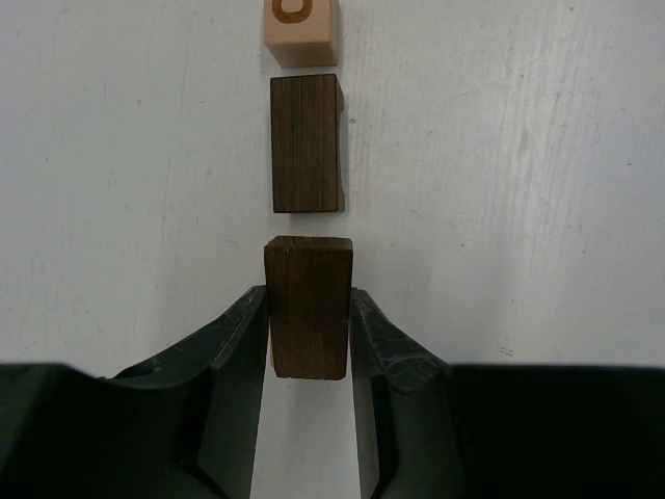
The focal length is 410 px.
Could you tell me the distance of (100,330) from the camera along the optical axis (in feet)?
0.775

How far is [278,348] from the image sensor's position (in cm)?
15.9

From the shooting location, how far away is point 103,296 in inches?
9.21

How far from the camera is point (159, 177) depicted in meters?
0.222

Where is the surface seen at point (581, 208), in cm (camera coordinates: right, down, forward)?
(12.2, -2.1, 19.2)

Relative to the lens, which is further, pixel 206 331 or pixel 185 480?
pixel 206 331

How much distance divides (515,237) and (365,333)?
13.0cm

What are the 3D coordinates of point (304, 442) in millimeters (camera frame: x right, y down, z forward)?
(-11, 104, 224)

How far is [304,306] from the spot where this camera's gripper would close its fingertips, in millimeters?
4

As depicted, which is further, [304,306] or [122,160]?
[122,160]

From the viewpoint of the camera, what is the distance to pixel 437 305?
0.676ft

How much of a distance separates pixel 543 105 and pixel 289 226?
5.34 inches

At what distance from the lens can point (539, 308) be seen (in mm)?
199

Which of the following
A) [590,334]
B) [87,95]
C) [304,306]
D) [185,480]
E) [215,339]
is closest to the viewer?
[185,480]

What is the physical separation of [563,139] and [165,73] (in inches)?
8.02

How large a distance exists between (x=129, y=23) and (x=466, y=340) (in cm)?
24.3

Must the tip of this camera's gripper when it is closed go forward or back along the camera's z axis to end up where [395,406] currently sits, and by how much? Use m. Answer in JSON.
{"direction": "back", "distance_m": 0.105}

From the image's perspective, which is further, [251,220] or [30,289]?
[30,289]

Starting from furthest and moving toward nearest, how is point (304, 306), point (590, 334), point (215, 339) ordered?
point (590, 334)
point (304, 306)
point (215, 339)

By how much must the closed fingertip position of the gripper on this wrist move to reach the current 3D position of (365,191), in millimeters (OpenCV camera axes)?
(26, -48, 57)

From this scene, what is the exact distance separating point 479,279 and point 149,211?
0.587ft

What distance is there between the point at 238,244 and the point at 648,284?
20.2 centimetres

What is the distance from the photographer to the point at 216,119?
0.214 meters

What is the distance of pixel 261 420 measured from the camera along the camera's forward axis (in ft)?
0.743

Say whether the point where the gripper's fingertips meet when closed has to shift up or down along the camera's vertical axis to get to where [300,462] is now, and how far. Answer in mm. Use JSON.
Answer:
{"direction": "down", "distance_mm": 99}

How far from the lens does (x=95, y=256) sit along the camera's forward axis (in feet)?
0.762

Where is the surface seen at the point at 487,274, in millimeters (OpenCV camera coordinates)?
(81, 11, 201)
